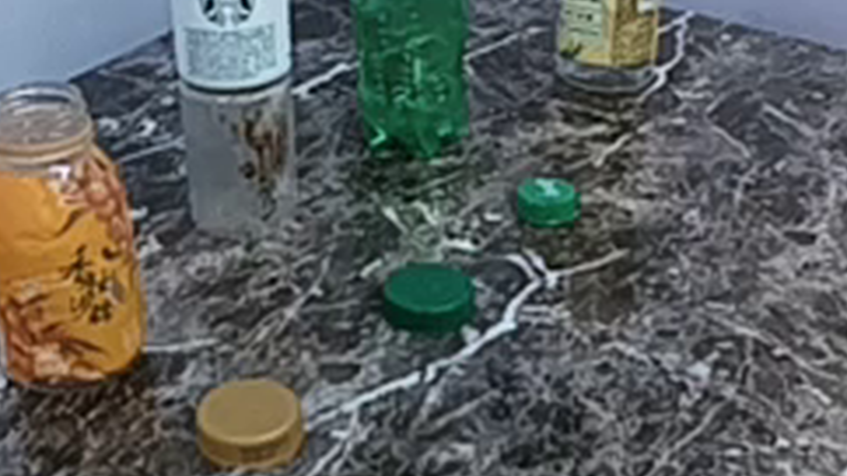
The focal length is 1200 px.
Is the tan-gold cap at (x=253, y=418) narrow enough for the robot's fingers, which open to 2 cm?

No

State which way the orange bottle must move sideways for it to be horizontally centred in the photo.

Right

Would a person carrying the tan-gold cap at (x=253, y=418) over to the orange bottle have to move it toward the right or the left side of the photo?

Left

